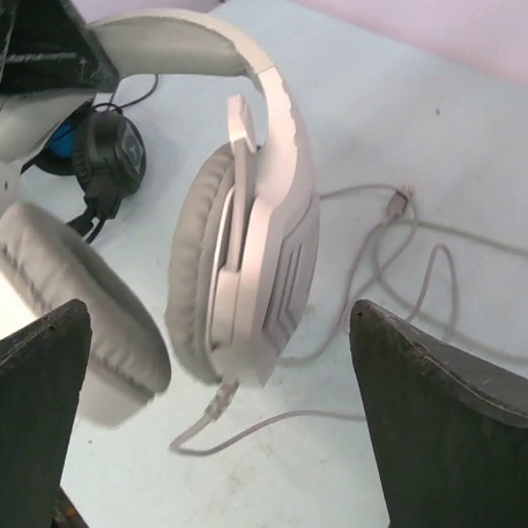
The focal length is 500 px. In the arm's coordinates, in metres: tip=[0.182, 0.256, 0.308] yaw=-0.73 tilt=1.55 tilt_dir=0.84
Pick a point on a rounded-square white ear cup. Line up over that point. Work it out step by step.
Rounded-square white ear cup: at (196, 228)
Spot straight below the gripper: (274, 512)
Offset right in the image ~ -0.010 m
Offset up in the image ~ 0.046 m
Image right, in the arm's axes = (cos(yaw), sin(yaw)) = (cos(-0.73), sin(-0.73)) = (0.745, -0.667)
Image up, in the arm's axes = (-sin(yaw), cos(yaw)) = (0.667, 0.745)
Move = offset right * image right + offset up * image up = -0.010 * (0.745, -0.667) + 0.046 * (0.667, 0.745) = (0.023, 0.041) m
New position = tip + move = (0.182, 0.256) + (0.023, 0.041) = (0.205, 0.297) m
Distance to move = sqrt(0.023**2 + 0.041**2) = 0.047 m
Lined up already (within 0.02 m)? 0.047 >= 0.02, so no
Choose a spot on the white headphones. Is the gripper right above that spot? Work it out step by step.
White headphones: at (245, 242)
Spot straight below the gripper: (274, 512)
Offset right in the image ~ 0.007 m (measured parallel to the ground, though from here the point appears left of the landing spot)
Offset up in the image ~ 0.044 m
Image right, in the arm's axes = (cos(yaw), sin(yaw)) = (cos(-0.73), sin(-0.73)) = (0.745, -0.667)
Image up, in the arm's axes = (-sin(yaw), cos(yaw)) = (0.667, 0.745)
Move = offset right * image right + offset up * image up = 0.007 * (0.745, -0.667) + 0.044 * (0.667, 0.745) = (0.035, 0.028) m
New position = tip + move = (0.182, 0.256) + (0.035, 0.028) = (0.217, 0.284) m
Distance to move = sqrt(0.035**2 + 0.028**2) = 0.045 m
Lined up (within 0.02 m)? 0.045 >= 0.02, so no
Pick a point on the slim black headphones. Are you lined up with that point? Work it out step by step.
Slim black headphones: at (91, 151)
Spot straight below the gripper: (274, 512)
Offset right in the image ~ -0.168 m
Offset up in the image ~ 0.337 m
Image right, in the arm's axes = (cos(yaw), sin(yaw)) = (cos(-0.73), sin(-0.73)) = (0.745, -0.667)
Image up, in the arm's axes = (-sin(yaw), cos(yaw)) = (0.667, 0.745)
Move = offset right * image right + offset up * image up = -0.168 * (0.745, -0.667) + 0.337 * (0.667, 0.745) = (0.100, 0.363) m
New position = tip + move = (0.182, 0.256) + (0.100, 0.363) = (0.282, 0.619) m
Distance to move = sqrt(0.100**2 + 0.363**2) = 0.377 m
Lined up (within 0.02 m)? 0.377 >= 0.02, so no
